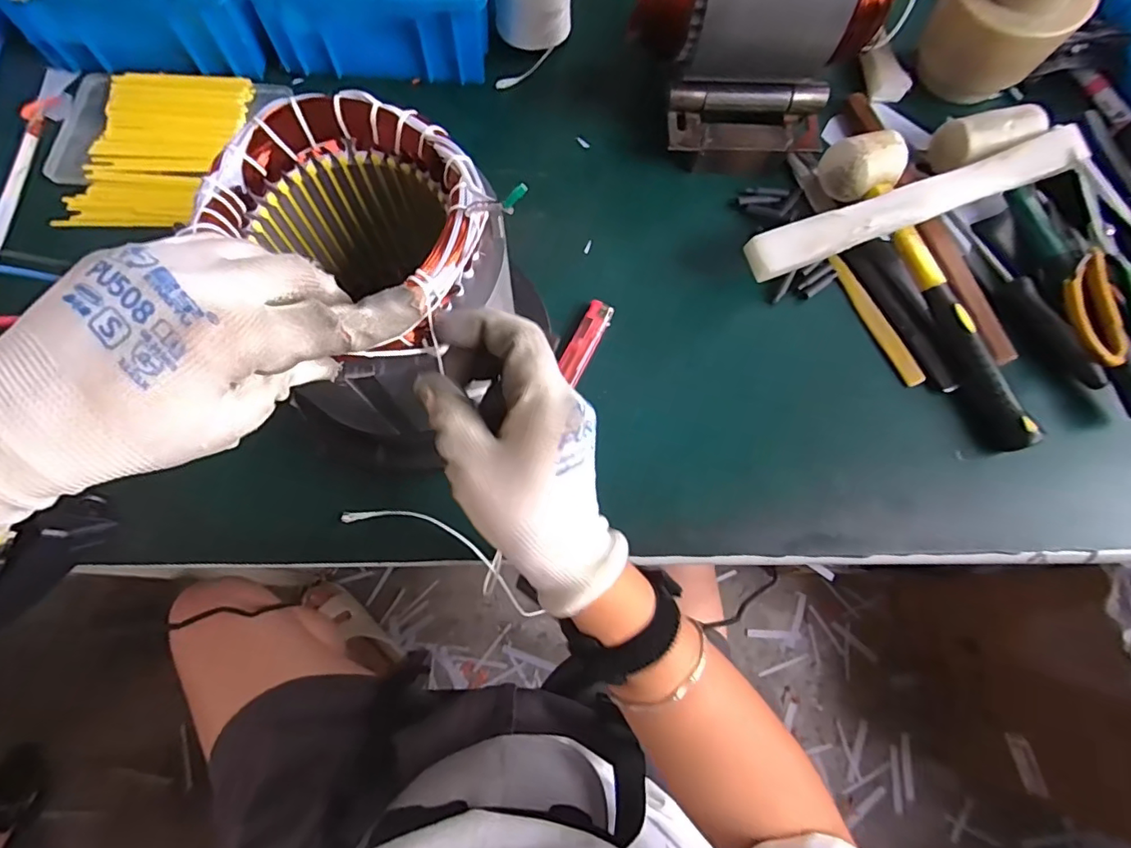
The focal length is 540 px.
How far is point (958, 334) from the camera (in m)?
0.414
